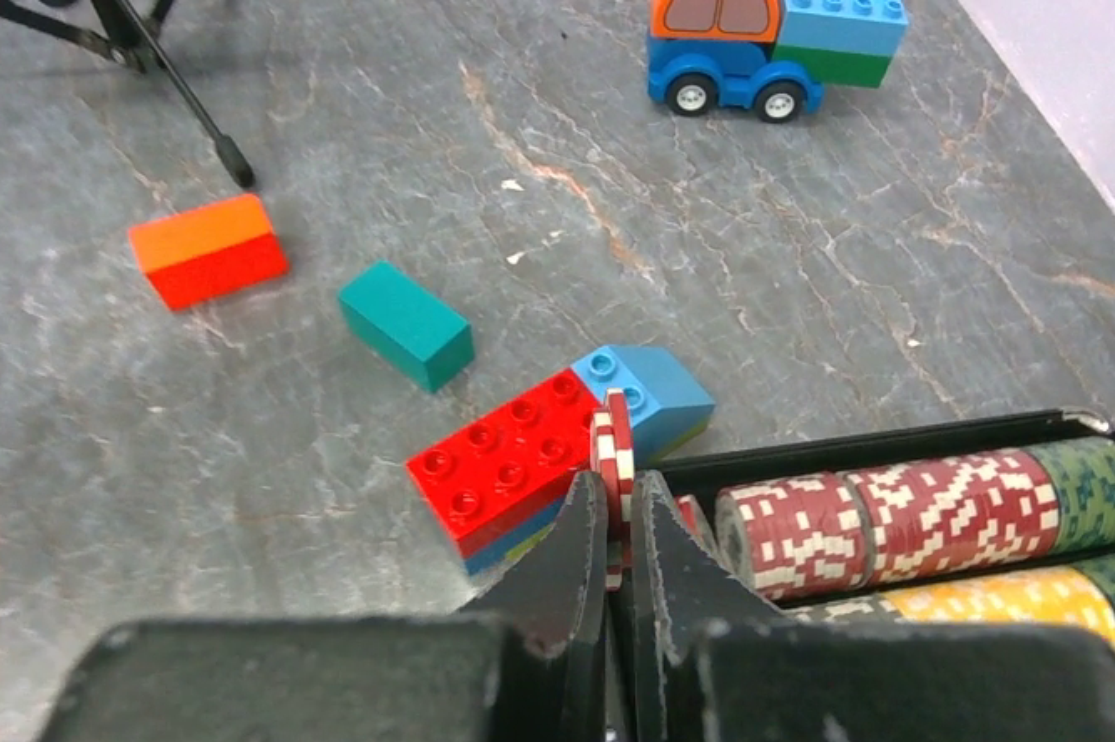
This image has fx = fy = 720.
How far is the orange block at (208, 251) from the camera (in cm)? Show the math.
Real span ≈ 3.5 cm
Endpoints: (195, 210), (222, 292)
Span in the image = sqrt((222 - 195)^2 + (292 - 210)^2) = 86 px
Distance = focal length * real span / span in the image = 720 * 3.5 / 86 = 29.3 cm
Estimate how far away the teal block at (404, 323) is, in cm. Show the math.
Real span ≈ 5.6 cm
Endpoints: (350, 282), (464, 368)
Span in the image = sqrt((464 - 350)^2 + (368 - 282)^2) = 143 px
Distance = focal length * real span / span in the image = 720 * 5.6 / 143 = 28.2 cm
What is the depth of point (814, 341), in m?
0.33
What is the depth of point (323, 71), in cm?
38.7
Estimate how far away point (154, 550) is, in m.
0.25
